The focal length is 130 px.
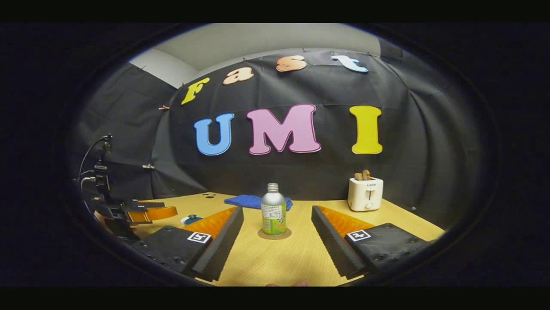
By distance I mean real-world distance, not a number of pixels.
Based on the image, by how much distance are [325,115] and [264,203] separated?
0.514 m

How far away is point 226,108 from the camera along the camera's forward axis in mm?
666

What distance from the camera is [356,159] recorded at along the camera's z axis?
532mm

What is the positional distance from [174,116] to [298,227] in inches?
39.86

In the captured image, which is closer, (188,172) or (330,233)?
(330,233)

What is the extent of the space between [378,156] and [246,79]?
897 mm

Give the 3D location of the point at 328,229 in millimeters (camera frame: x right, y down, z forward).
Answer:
(44, 60, 88)

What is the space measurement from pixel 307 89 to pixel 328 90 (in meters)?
0.108

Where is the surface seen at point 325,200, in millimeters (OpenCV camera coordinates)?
(257, 205, 615)

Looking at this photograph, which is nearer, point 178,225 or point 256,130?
point 178,225

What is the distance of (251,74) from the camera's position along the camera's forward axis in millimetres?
598

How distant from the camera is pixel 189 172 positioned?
77.5 cm

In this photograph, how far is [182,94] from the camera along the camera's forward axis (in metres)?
0.579

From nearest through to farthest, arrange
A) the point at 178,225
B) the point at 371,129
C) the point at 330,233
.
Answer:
the point at 330,233 → the point at 178,225 → the point at 371,129

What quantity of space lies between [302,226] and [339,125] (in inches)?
20.24

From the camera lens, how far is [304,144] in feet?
1.948

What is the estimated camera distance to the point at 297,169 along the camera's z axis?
2.050 feet

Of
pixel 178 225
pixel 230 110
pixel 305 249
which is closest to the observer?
pixel 305 249

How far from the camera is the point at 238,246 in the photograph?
26.2 centimetres

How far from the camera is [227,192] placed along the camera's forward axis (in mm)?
760

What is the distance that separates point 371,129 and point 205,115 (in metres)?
1.003

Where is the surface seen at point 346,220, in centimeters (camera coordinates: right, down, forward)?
(6.8, 5.9, 9.8)
